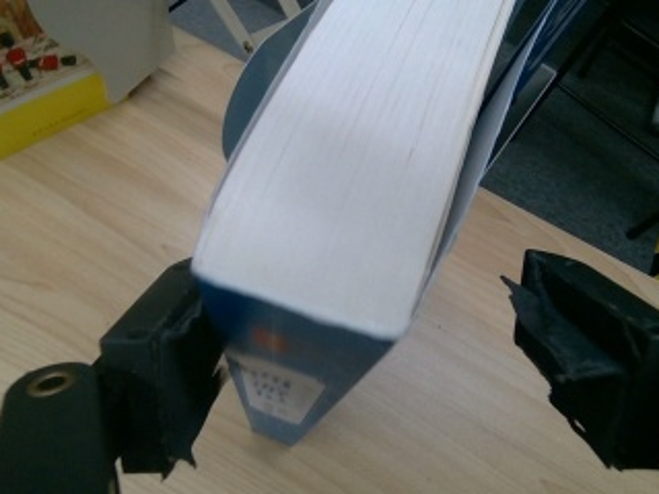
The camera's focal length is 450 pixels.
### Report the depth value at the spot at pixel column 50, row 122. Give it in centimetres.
32.6 cm

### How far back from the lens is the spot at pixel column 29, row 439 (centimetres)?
5.3 cm

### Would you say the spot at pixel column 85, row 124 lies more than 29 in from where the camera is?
No

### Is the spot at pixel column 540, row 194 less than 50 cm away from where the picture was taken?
No

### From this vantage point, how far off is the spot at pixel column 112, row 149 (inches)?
13.4 in

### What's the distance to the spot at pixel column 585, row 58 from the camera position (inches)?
58.8 in

